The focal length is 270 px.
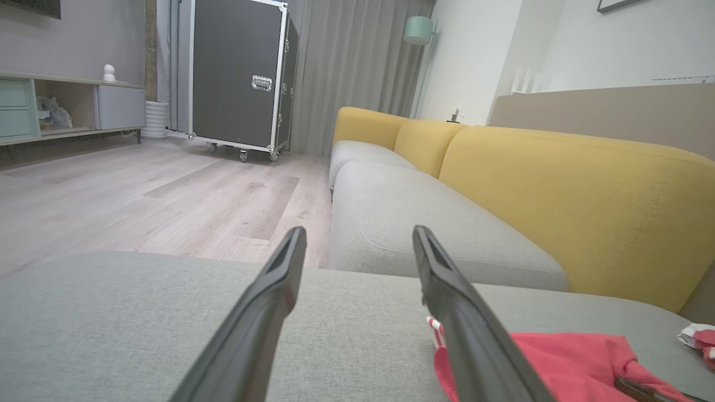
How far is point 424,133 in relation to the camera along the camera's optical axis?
1960 millimetres

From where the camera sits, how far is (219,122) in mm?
2323

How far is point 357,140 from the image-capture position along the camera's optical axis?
2688 millimetres

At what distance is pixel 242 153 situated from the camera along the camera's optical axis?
2454mm

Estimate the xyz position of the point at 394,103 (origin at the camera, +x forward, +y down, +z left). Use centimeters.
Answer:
(351.7, -142.1, -48.6)

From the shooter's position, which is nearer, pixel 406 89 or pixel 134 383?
pixel 134 383

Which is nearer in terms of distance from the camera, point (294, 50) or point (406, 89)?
point (294, 50)

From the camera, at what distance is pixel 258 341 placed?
63mm

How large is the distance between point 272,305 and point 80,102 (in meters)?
2.71

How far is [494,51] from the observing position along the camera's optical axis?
1800 millimetres

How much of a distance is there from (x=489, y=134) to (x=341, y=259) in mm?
1004

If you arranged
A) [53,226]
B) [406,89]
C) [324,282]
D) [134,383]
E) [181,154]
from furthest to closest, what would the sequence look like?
1. [406,89]
2. [181,154]
3. [53,226]
4. [324,282]
5. [134,383]

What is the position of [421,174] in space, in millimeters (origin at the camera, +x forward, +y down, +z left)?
(1521, -214, -358)

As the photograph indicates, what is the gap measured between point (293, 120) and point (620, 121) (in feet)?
10.38

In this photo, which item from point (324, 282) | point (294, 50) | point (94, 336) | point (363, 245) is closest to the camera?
point (94, 336)

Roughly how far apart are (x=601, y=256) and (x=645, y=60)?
1.10 metres

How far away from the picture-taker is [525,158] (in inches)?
38.00

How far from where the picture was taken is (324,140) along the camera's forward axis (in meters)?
3.56

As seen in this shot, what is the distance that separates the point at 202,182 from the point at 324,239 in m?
1.01

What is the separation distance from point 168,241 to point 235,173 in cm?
112.0

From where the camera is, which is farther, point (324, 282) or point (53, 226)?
point (53, 226)

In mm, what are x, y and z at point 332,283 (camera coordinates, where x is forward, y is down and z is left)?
(365, 95, 33)

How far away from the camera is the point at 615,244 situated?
2.035 ft
